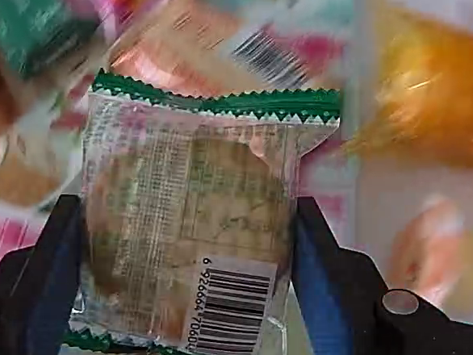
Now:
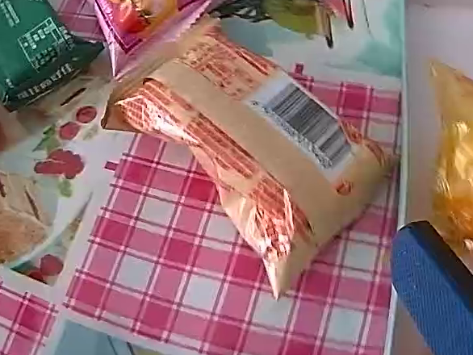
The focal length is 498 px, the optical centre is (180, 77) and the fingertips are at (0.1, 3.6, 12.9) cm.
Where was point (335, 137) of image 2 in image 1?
[292, 72]
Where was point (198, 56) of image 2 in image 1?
[177, 19]
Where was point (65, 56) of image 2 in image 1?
[68, 32]
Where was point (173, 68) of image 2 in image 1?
[157, 30]
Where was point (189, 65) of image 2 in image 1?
[169, 26]
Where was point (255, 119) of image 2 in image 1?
[224, 64]
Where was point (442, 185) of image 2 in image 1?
[379, 101]
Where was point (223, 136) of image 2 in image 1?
[199, 80]
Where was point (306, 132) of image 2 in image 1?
[267, 69]
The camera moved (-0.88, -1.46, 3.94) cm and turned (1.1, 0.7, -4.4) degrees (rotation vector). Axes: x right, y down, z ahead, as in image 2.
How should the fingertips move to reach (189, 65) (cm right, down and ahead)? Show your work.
Same point in image 1: (169, 26)
Lens distortion: small
Corrected for the turn = (169, 26) rotated by (-1.1, -0.7, 4.4) degrees = (167, 35)
Disparity in y = 35 - 65 = -30 px
Pixels from centre = 35 - 77 = -42 px
Depth = (focal length · move down - pixels from centre · move ahead) / disparity = (498 · (-1.46) - (-42) · 3.94) / (-30) = (-727.08 - (-165.48)) / (-30) = -561.6 / (-30) = 18.7 cm
Right of the camera = (x - centre x) · depth / focal length = (189 - 180) · 18.7 / 498 = 0.3 cm
Down from the camera = (y - centre y) · depth / focal length = (65 - 77) · 18.7 / 498 = -0.5 cm
Offset = (right, down, depth) - fingertips = (0.3, -0.5, 18.7) - (0.1, 3.6, 12.9) = (0.2, -4.1, 5.8) cm
Would the fingertips close on that exact spot? no
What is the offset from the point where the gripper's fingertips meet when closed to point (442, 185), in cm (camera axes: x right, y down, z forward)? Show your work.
Same point in image 1: (379, 101)
Lens distortion: too large to triangulate
Depth by eye ≈ 13.3 cm
Right of the camera ≈ 7.9 cm
Down from the camera ≈ 3.3 cm
Offset = (right, down, depth) - fingertips = (7.9, 3.3, 13.3) - (0.1, 3.6, 12.9) = (7.8, -0.3, 0.4) cm
Would the fingertips close on that exact spot? no
